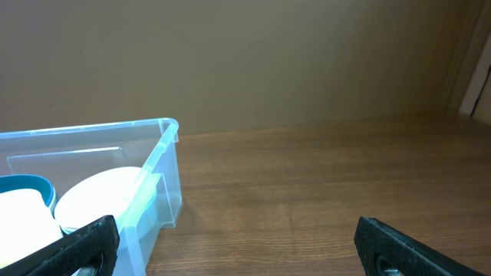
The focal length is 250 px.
Moving straight along its axis, the tool tip reaches the level of the blue bowl seen at (16, 181) after 9.3 in.
The container seen at (64, 154) lies to the gripper's left.
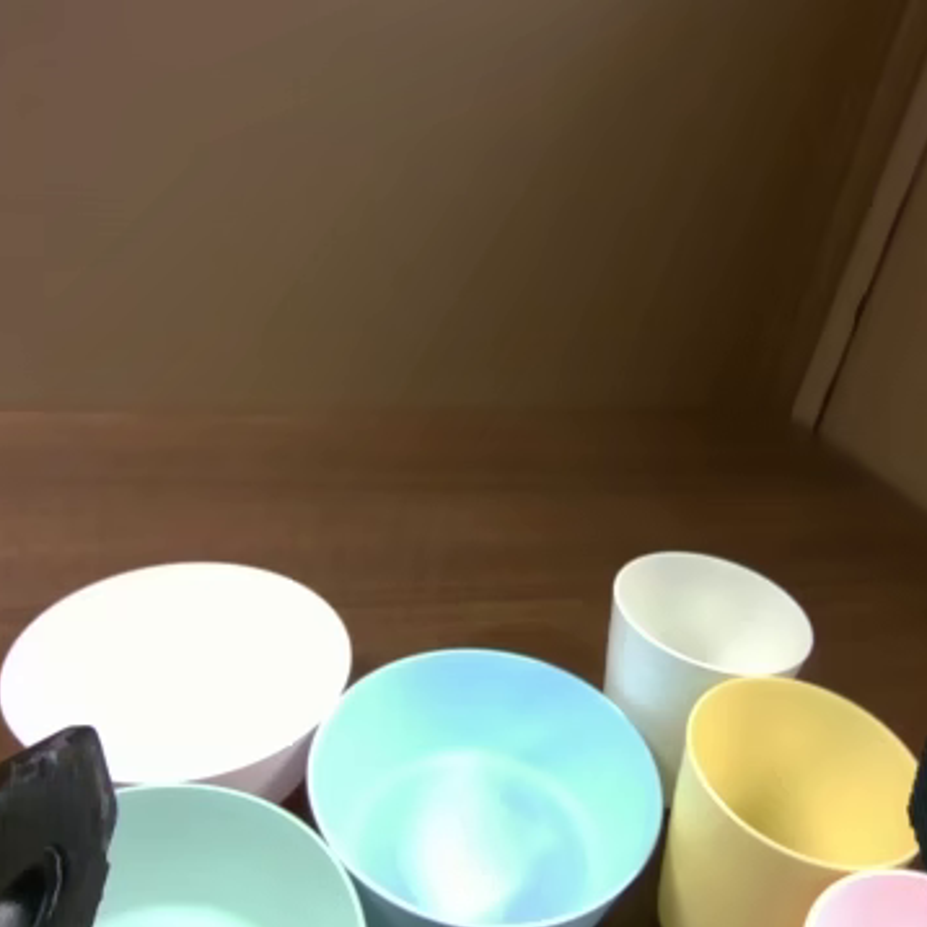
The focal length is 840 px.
Moving straight along its axis, the tool tip reaches the level of the light blue bowl seen at (485, 788) after 7.0 in.
The pink bowl seen at (866, 894) lies to the gripper's right.
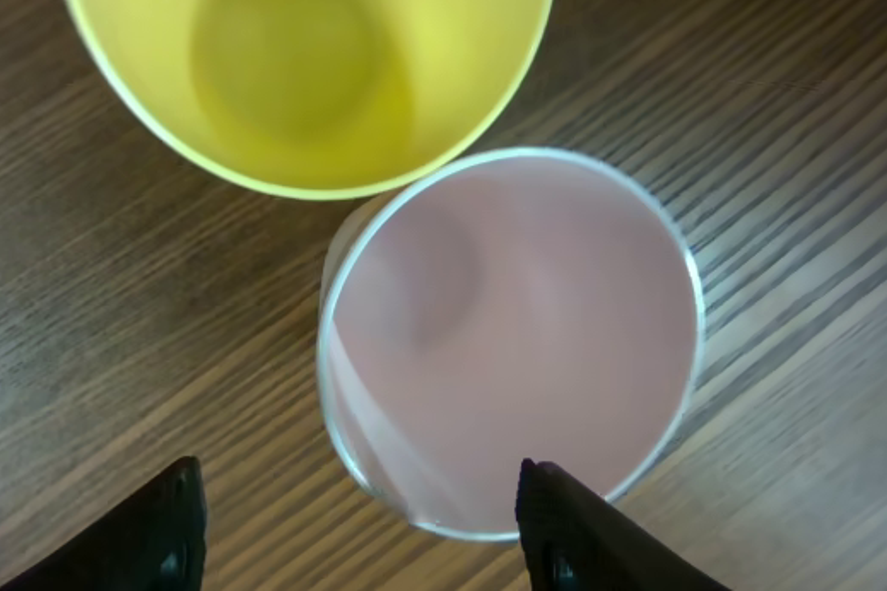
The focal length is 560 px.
Moving straight along its axis, the tool tip reaches the level of the pink cup seen at (452, 315) after 3.8 in.
The pink cup seen at (452, 315) lies to the gripper's right.
